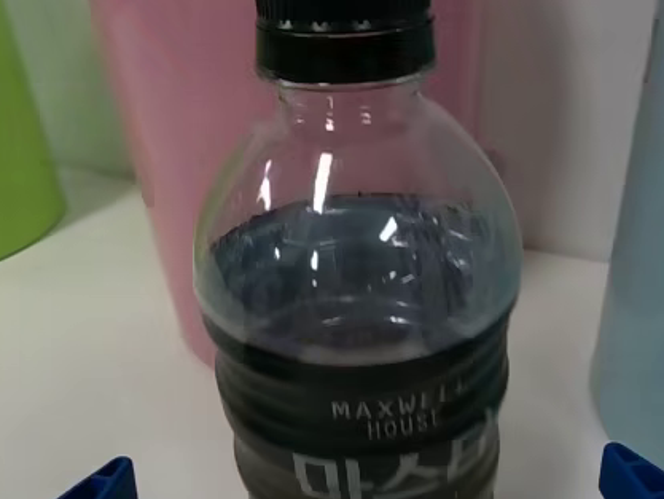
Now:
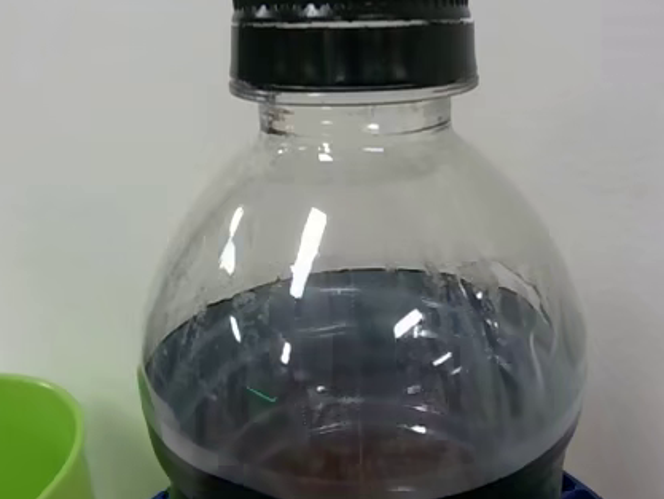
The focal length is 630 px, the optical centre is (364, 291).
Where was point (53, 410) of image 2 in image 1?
out of view
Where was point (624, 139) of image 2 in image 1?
out of view
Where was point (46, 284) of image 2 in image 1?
out of view
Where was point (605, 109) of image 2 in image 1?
out of view
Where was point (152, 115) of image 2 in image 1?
out of view
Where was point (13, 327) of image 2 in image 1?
out of view
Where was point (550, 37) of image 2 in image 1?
out of view
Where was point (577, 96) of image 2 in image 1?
out of view
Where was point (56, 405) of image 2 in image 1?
out of view
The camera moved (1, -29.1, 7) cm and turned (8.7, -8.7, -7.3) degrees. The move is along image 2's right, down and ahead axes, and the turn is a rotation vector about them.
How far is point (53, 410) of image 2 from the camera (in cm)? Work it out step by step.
Same point in image 1: out of view, so can't triangulate
Depth ≈ 36.1 cm
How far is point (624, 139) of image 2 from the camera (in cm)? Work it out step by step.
Same point in image 1: out of view, so can't triangulate
Depth ≈ 25.5 cm
